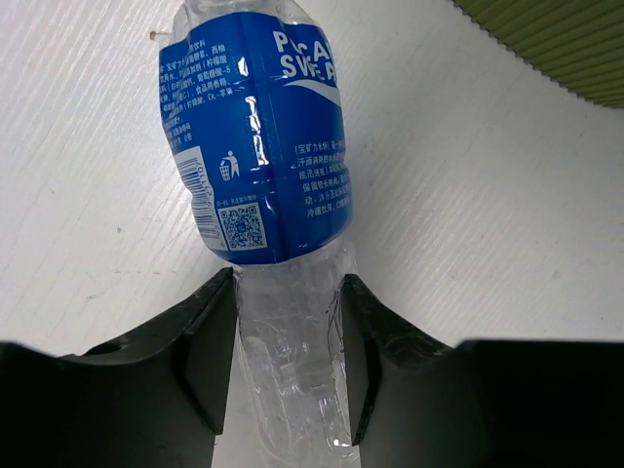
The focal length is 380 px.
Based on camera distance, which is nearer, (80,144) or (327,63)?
(327,63)

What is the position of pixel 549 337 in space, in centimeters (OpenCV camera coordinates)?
(13.0, 5.3, 20.1)

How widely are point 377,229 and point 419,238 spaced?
2.1 centimetres

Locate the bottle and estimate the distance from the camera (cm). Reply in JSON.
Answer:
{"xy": [261, 136], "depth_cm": 10.4}

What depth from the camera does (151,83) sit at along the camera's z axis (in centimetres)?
16.4

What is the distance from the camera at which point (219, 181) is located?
0.358 feet

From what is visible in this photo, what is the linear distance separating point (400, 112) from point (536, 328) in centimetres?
13.2

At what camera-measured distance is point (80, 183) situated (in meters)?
0.170

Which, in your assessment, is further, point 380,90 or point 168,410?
point 380,90

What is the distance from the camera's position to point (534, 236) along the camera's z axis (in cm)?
18.9

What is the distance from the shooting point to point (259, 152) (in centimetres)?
10.4

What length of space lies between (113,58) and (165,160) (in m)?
0.047

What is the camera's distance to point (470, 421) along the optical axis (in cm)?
4.1

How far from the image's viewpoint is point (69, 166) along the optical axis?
0.552 ft

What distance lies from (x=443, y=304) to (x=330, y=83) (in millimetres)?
128

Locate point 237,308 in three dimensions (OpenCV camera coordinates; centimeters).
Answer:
(-2.6, 2.8, 14.9)

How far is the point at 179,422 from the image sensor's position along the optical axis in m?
0.081

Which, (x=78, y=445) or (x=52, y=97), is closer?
(x=78, y=445)
